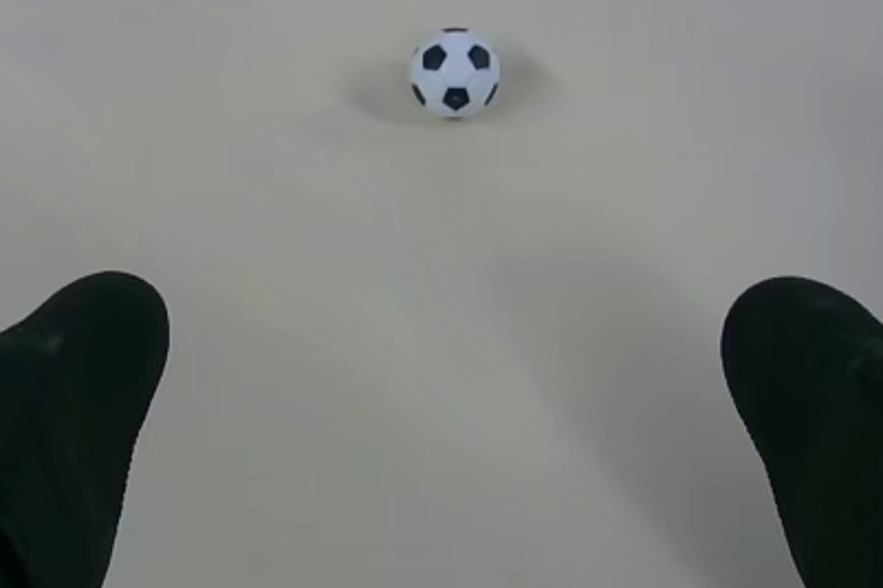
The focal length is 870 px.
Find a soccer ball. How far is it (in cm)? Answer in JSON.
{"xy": [456, 75], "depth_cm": 22.3}
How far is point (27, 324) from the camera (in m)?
0.083
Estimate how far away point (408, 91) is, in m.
0.229
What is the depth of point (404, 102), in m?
0.227
